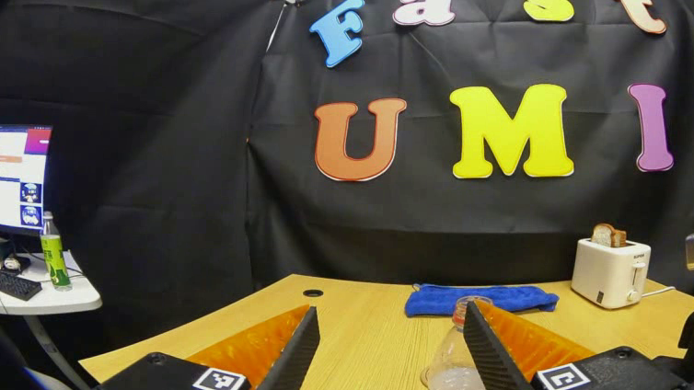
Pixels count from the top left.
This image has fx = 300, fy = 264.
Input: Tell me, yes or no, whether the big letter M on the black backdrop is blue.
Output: No, it's yellow.
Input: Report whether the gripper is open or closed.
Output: The gripper is open, with its two fingers spread apart.
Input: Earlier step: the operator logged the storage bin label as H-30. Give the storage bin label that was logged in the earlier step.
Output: H-30
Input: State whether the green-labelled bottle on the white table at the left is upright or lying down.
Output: The green-labelled bottle is standing upright.
Input: Find the distance between the wooden table @ [360, 366] and the spot at [408, 369]. Use a full sentence.
Output: Between the wooden table @ [360, 366] and the spot at [408, 369], the distance is 0.068 metres.
Input: Along the viewing direction, how far away is the wooden table @ [360, 366]? Use a full sentence.
Output: The range from the camera to the wooden table @ [360, 366] is 0.358 metres.
